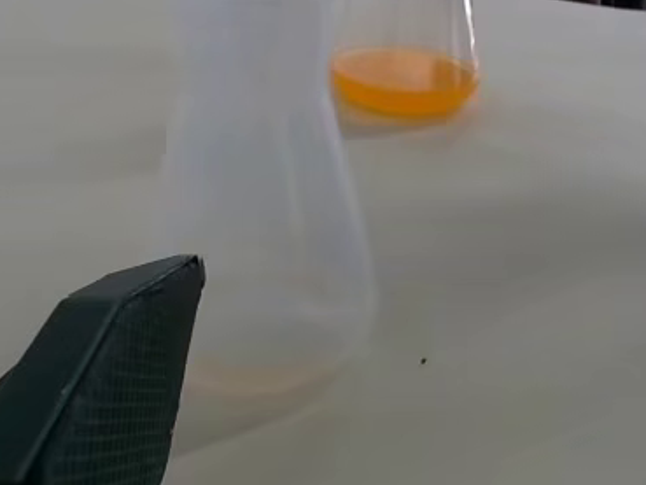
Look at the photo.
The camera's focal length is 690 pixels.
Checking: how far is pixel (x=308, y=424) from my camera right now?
8 inches

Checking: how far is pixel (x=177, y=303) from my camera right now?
4 inches

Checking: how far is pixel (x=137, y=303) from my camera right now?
3 inches

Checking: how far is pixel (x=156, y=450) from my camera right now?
3 inches

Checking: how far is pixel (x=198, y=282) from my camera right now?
4 inches

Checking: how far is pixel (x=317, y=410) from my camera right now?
9 inches

